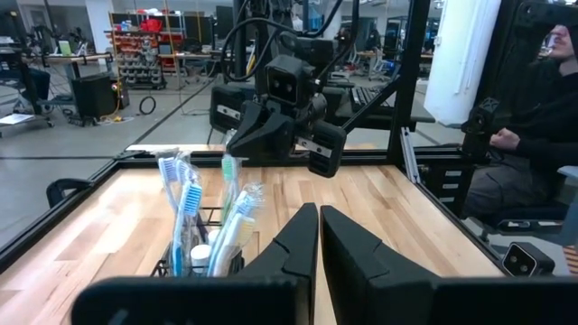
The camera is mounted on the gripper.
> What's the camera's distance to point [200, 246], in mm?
295
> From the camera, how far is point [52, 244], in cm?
43.3
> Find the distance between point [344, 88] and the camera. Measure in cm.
101.1
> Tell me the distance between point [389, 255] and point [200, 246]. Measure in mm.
263
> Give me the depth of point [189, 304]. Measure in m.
0.035
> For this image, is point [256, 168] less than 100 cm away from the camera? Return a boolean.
true
